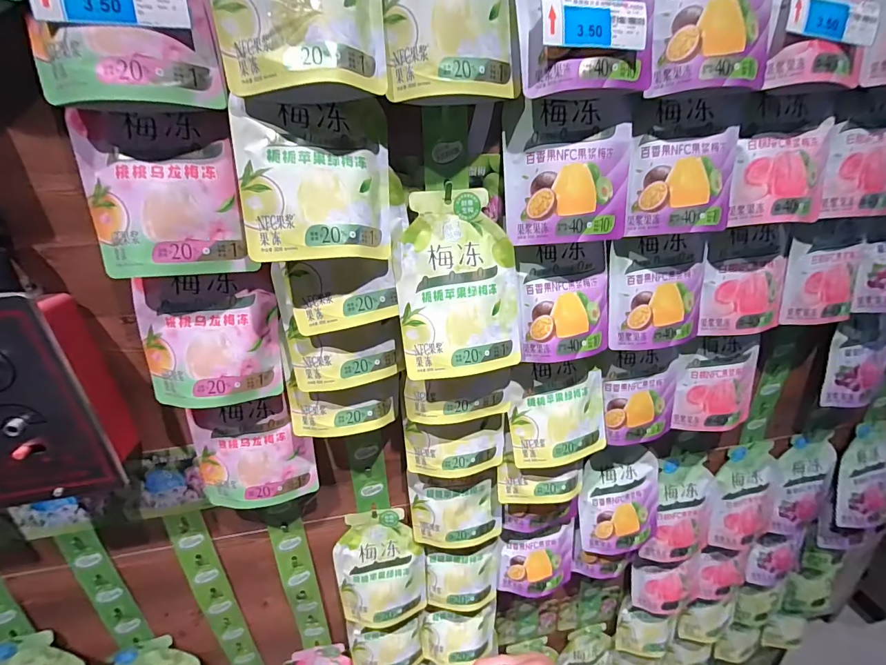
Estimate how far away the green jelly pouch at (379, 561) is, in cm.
58.2
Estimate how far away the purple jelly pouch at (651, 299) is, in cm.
47.0
